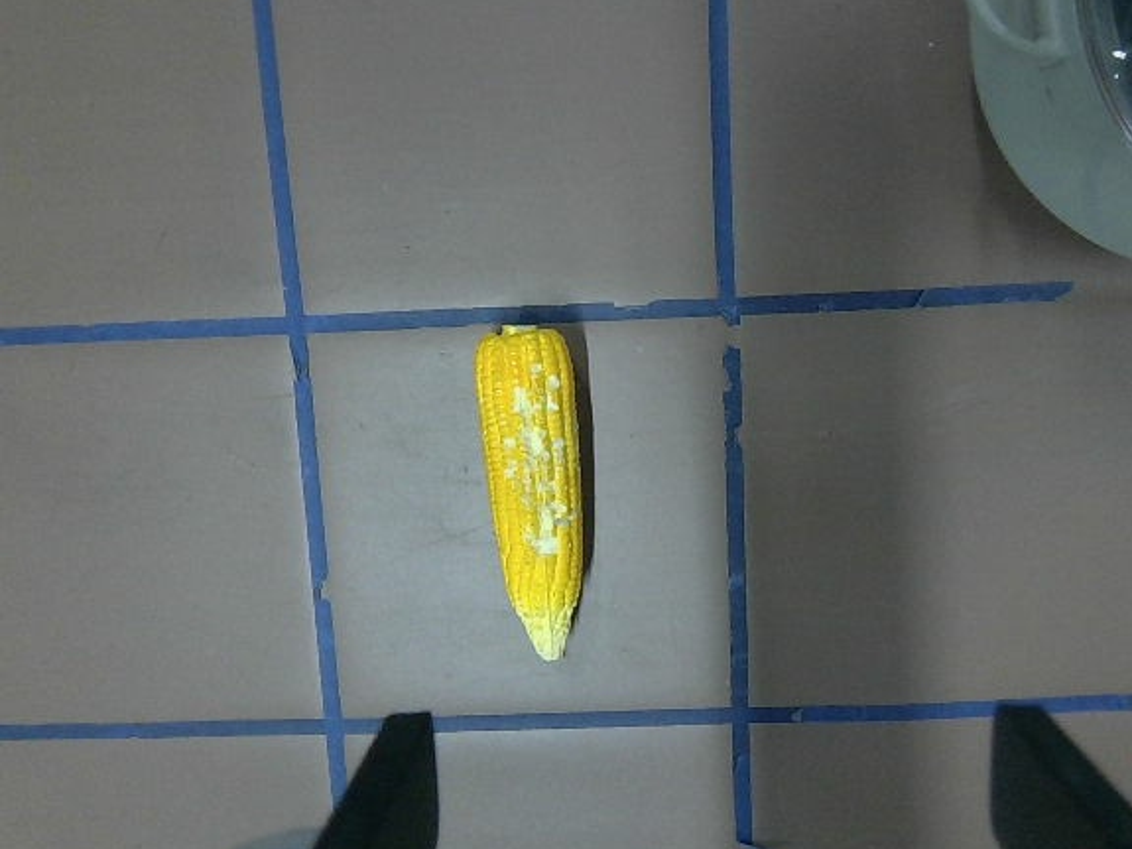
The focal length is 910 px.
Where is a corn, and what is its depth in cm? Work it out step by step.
Location: (526, 400)
Edge pixels: (519, 328), (555, 659)
Size in pixels = sqrt((555 - 519)**2 + (659 - 328)**2) = 333 px
Real size ~ 18.1 cm
Depth = focal length * real size / size in pixels = 910 * 18.1 / 333 = 49.5 cm
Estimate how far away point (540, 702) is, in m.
0.532
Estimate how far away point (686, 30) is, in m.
0.471
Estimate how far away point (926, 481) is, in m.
0.505
